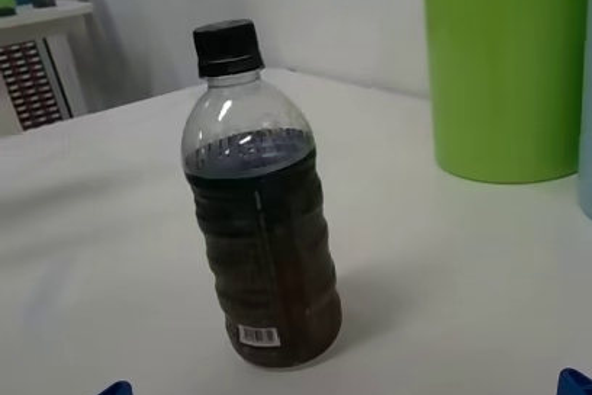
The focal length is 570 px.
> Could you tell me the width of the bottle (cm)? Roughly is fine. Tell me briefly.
Around 7 cm across.
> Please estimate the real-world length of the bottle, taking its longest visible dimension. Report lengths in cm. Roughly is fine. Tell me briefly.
I'd guess 18 cm.
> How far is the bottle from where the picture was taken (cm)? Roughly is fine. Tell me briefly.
The bottle sits about 28 cm away.
